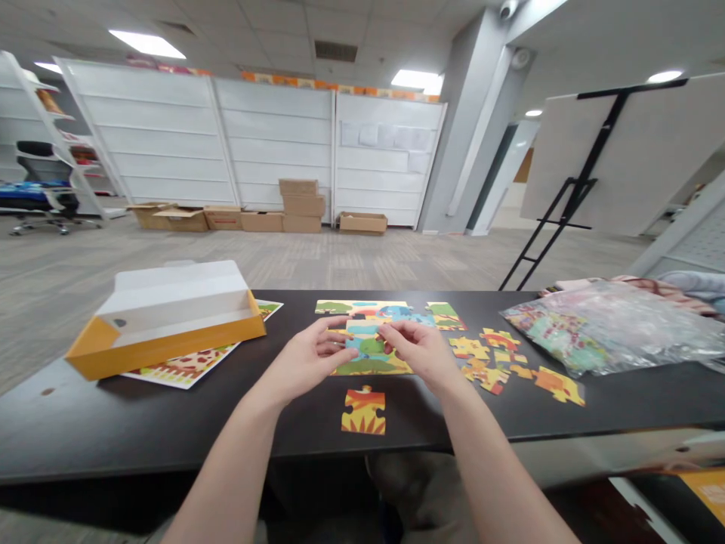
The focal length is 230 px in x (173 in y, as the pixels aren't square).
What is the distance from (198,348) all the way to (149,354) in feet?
0.191

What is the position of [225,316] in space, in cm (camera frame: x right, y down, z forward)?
(-26.0, 11.1, 44.3)

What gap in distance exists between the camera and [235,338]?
0.386m

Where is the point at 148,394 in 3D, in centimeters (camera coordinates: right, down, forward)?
(-28.3, 21.4, 30.5)

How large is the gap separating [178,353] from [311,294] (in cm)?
128.6

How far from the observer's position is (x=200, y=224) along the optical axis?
8.592 ft

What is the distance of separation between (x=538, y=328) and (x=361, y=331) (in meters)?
0.363

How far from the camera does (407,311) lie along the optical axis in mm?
515

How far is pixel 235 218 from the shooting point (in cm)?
269.7

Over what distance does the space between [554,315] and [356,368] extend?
0.399 meters

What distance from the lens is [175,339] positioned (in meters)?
0.346

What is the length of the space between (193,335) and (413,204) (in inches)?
120.12

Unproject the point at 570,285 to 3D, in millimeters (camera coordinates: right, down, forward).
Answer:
(530, 46, 592)

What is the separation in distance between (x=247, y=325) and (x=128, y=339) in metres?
0.206

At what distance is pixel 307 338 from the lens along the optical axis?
0.901 feet

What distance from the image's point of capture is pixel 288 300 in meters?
1.590

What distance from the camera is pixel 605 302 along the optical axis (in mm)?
476

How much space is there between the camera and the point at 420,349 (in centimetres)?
27.8
